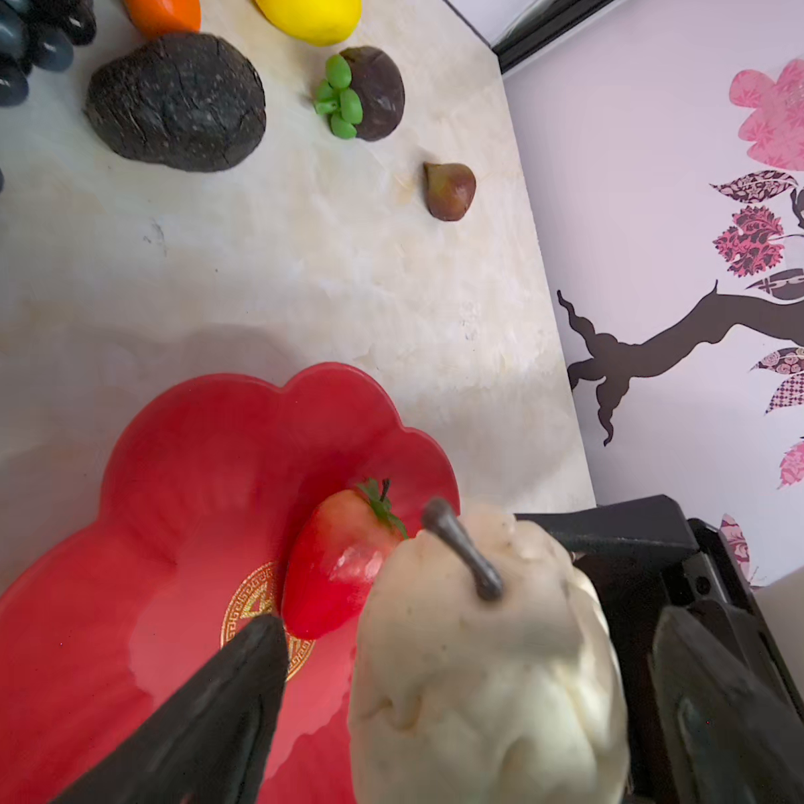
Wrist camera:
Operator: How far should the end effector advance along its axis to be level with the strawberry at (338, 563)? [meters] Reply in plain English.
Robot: Moving straight along its axis, the tool tip reaches the level of the strawberry at (338, 563) after 0.11m.
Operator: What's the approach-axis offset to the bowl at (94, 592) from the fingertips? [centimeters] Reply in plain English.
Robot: Counting only the direction the gripper points, the bowl at (94, 592) is ahead of the jaw tips by 5cm.
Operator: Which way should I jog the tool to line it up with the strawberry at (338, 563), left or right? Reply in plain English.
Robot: For alignment with the strawberry at (338, 563), the direction of travel is left.
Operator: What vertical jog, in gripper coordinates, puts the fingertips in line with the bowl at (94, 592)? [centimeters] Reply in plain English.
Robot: The up/down move of the end effector in its own frame that lines it up with the bowl at (94, 592) is 5cm down.
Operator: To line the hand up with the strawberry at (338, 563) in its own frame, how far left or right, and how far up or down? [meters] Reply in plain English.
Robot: The sideways and vertical offset from the gripper's axis to the strawberry at (338, 563) is 0.07m to the left and 0.10m down.
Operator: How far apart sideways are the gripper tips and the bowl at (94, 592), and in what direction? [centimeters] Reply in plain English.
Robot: The arm's lateral step to align the jaws with the bowl at (94, 592) is 14cm to the left.
